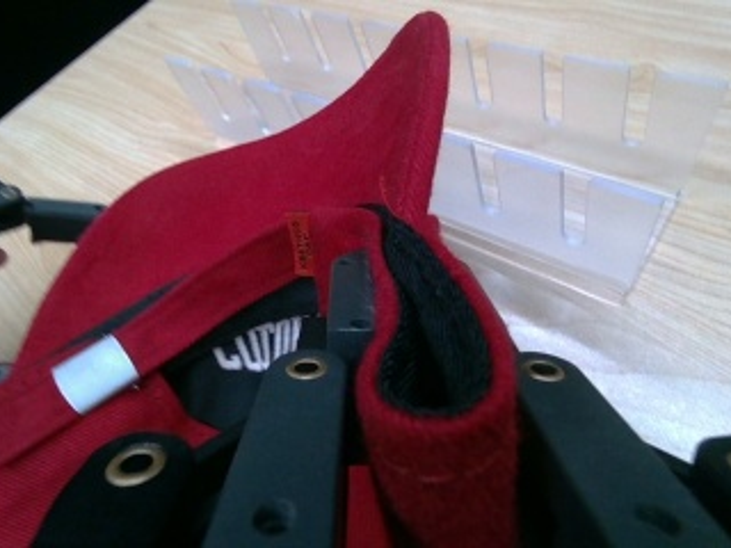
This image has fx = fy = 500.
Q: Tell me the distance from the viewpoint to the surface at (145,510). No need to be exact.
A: Approximately 5 cm.
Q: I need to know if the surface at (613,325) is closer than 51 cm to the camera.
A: Yep.
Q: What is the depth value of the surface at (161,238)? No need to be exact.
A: Approximately 19 cm.
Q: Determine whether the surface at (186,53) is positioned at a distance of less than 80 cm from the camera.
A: Yep.
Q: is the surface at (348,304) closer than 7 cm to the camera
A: Nope.
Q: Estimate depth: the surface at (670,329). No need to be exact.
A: Approximately 21 cm.
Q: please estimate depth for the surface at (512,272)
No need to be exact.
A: Approximately 25 cm.
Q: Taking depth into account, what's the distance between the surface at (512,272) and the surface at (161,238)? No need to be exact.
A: Approximately 16 cm.
